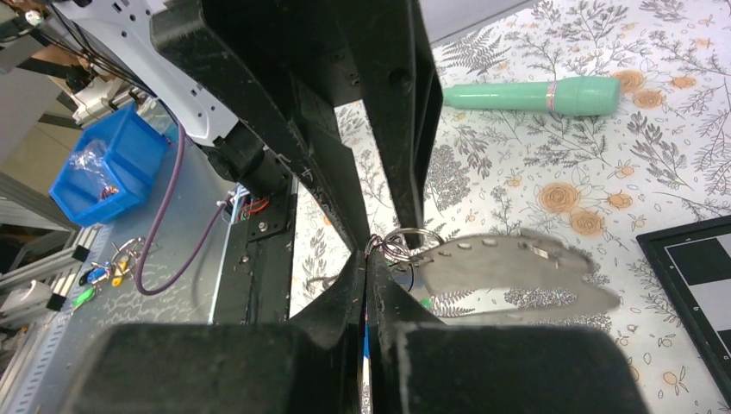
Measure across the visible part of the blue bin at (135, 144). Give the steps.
True size ~ 24.7 cm
Edges: (65, 212), (154, 130)
Size in the image = sqrt((154 - 65)**2 + (212 - 130)**2) = 121 px
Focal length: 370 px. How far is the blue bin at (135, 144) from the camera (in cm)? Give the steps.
Depth = focal length * true size / size in the image = 370 * 24.7 / 121 = 75.5 cm
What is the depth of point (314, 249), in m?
0.50
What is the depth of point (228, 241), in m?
0.58
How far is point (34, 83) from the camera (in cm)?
211.3
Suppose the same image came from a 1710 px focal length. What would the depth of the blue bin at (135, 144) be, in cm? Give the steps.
Depth = focal length * true size / size in the image = 1710 * 24.7 / 121 = 349.1 cm
